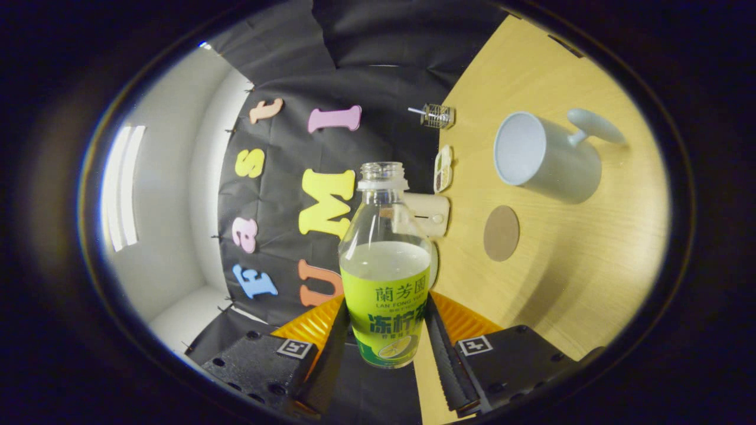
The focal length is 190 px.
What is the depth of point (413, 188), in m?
0.81
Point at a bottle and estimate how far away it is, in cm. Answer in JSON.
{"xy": [384, 247], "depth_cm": 10.7}
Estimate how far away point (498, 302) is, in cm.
25.4
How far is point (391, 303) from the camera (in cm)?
10.3
